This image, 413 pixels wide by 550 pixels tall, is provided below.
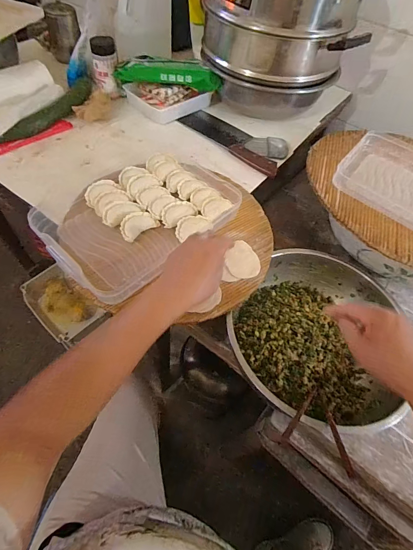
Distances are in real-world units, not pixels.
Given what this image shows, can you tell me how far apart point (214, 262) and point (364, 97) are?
2.826 feet

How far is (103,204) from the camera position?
54.0cm

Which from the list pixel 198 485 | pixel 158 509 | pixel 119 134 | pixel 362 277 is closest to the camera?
pixel 158 509

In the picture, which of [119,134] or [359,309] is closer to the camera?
[359,309]

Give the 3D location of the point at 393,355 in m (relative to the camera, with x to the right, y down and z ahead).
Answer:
(0.201, 0.087, 0.336)

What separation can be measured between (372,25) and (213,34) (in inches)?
17.14

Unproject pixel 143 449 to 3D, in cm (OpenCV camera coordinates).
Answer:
(-12.6, 34.8, 62.1)

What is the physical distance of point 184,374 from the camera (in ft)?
3.440

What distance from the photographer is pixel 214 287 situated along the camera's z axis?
0.400 m

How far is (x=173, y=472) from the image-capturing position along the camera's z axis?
101.8cm

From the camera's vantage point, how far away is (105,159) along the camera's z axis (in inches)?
25.84

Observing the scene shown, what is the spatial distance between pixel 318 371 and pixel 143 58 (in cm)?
77.7

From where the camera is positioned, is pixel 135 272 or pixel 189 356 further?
pixel 189 356

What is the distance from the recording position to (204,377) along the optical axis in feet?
3.463

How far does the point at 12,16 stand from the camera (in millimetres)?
708

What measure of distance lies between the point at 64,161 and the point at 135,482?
2.116 feet

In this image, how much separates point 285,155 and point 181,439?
3.024 ft

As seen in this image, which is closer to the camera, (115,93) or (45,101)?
(45,101)

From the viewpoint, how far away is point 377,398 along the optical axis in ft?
1.646

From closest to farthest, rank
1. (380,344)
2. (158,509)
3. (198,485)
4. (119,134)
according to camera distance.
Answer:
(380,344), (158,509), (119,134), (198,485)

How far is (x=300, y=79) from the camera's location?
73.4 centimetres

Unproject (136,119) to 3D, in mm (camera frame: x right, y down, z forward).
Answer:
(-163, -363, 727)

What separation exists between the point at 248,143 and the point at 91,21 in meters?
0.471
